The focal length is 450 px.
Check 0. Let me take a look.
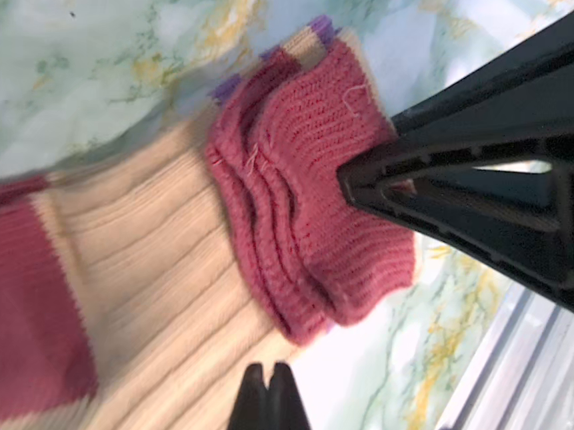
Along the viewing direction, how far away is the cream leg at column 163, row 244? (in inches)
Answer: 4.9
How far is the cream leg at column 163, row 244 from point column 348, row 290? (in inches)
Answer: 2.2
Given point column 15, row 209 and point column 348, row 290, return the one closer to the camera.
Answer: point column 15, row 209
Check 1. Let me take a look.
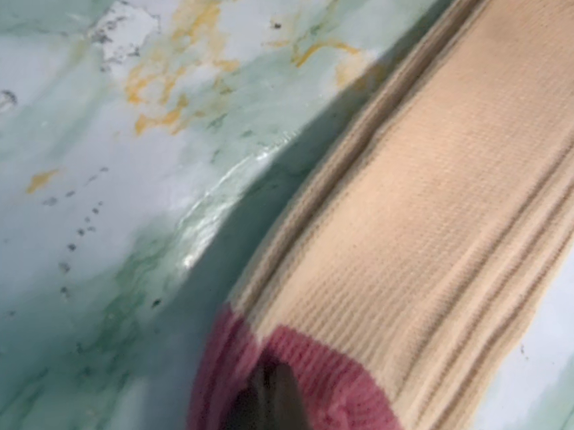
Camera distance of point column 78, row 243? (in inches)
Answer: 3.2
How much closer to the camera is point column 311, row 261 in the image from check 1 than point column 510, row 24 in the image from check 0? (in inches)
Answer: 4.7
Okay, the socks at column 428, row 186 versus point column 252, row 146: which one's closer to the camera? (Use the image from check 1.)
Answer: point column 252, row 146
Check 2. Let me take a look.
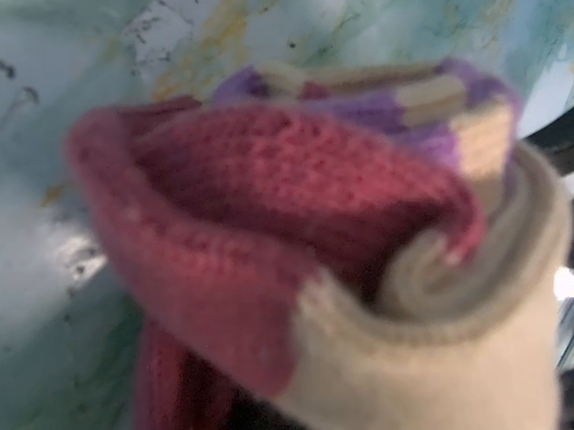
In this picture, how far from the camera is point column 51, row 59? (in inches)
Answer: 2.4
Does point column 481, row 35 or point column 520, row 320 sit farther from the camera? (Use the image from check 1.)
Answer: point column 520, row 320
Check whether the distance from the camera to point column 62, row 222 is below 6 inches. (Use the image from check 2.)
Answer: yes
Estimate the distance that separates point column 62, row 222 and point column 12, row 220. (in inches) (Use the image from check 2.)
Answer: 0.3
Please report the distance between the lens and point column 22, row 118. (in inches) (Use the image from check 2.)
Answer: 2.4
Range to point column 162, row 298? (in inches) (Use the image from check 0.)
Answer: 4.9
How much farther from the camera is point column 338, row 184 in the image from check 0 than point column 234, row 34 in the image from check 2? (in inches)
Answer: 2.3
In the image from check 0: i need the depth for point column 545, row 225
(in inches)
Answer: 5.0
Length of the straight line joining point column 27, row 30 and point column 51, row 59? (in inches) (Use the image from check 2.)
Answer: 0.2
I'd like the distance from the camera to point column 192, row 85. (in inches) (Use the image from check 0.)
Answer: 5.1
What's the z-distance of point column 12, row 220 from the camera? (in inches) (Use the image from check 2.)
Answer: 2.5
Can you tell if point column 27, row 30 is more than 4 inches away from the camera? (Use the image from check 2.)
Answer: no
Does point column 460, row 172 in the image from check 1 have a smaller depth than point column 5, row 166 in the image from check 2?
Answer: no
